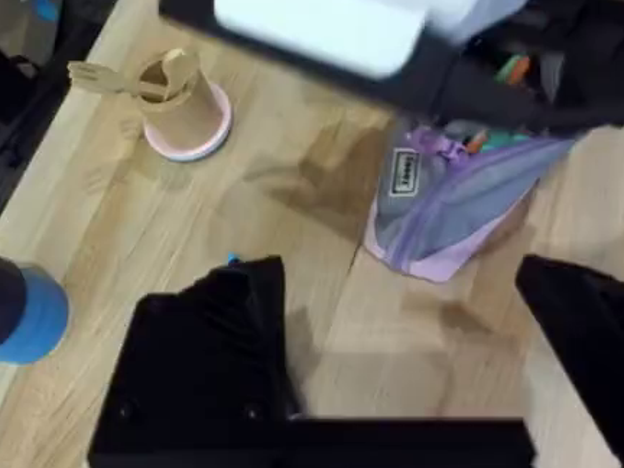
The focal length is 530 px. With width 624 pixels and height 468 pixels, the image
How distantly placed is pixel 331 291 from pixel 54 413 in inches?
9.30

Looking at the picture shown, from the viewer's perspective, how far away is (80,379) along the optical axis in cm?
40.6

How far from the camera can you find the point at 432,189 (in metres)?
0.340

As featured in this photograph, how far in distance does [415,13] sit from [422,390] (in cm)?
30.2

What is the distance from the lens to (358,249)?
419mm

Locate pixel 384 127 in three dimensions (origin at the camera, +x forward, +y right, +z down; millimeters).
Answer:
(453, 62, -91)

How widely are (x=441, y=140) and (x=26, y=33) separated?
5.265 feet

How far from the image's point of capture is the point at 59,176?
471mm

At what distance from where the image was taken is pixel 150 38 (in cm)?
51.4

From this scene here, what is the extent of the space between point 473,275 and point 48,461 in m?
0.350

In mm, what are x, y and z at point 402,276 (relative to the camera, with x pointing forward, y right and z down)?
(407, 69, 33)

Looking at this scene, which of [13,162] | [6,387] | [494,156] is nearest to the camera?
[494,156]

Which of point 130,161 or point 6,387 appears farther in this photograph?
point 130,161

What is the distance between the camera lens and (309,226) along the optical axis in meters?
0.430

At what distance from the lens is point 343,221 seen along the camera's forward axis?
428mm

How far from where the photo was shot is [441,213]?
34.2 centimetres

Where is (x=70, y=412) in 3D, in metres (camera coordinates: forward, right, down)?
(0.398, -0.188, 0.139)

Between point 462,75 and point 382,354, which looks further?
point 382,354

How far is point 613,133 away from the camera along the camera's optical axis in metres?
0.430

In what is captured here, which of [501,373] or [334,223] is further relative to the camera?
[334,223]

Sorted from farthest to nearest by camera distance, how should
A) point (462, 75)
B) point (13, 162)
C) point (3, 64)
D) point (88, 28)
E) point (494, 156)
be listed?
1. point (88, 28)
2. point (13, 162)
3. point (3, 64)
4. point (494, 156)
5. point (462, 75)

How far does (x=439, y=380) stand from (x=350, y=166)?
182mm

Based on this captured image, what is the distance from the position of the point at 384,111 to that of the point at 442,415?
24.9cm
